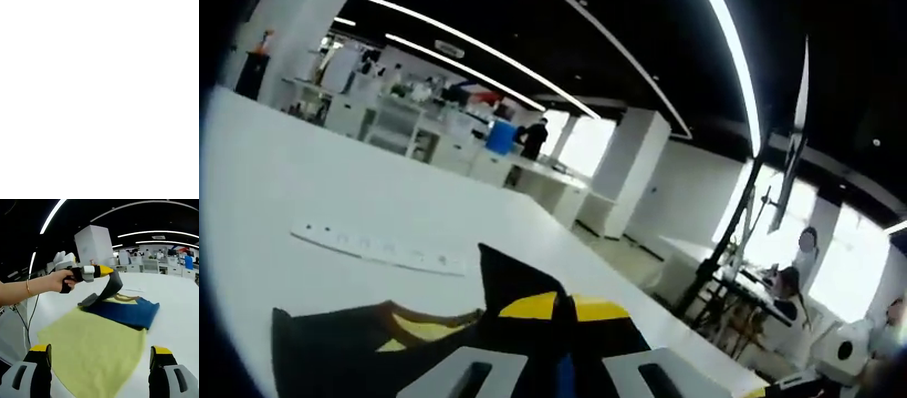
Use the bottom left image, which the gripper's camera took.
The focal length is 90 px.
The range from the camera to point (98,245) is 109.8 inches.
The image puts the blue sleeve seen at (127,313) at a depth of 12.0 inches.
Of the pair the dark grey sleeve seen at (108,288) and point (137,268), the one farther out is point (137,268).
From where the picture was taken, point (101,353) is about 7.2 inches away.
Relative to the camera, point (119,299) sits at a depth of 16.5 inches.
